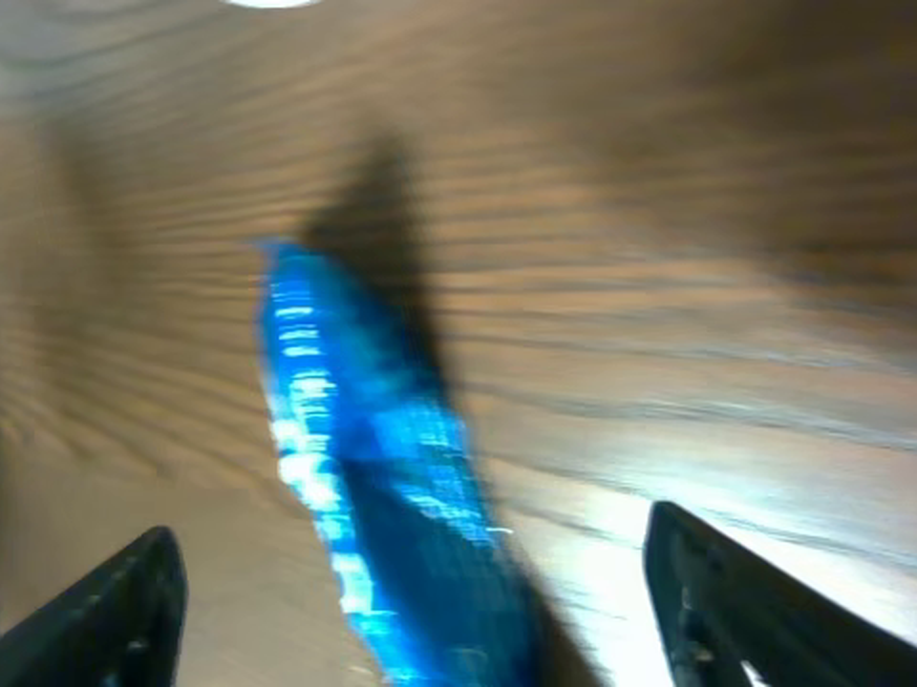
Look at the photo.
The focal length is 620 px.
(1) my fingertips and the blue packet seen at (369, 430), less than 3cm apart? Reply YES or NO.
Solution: NO
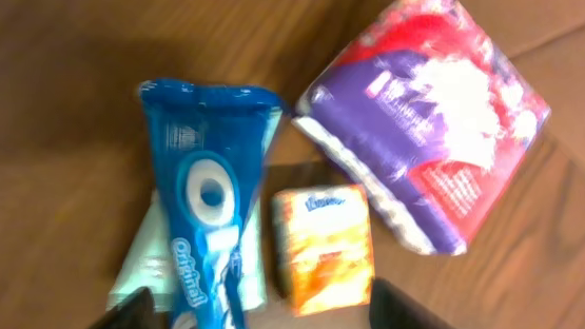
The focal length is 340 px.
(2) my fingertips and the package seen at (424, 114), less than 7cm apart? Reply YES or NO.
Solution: NO
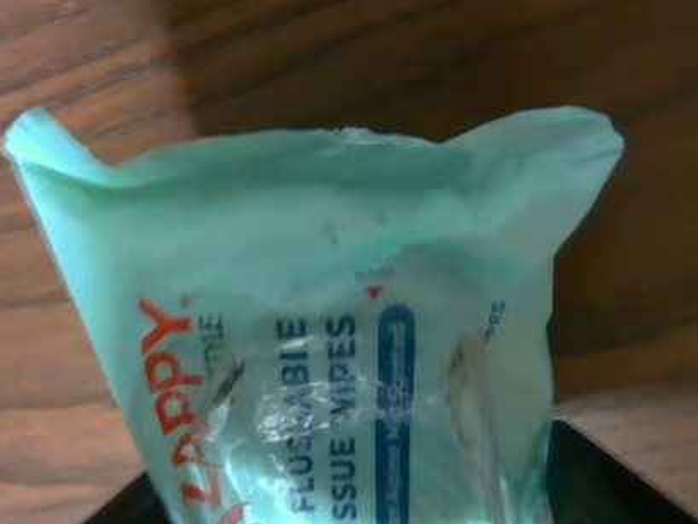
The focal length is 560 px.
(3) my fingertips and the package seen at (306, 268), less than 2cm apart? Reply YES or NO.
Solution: NO
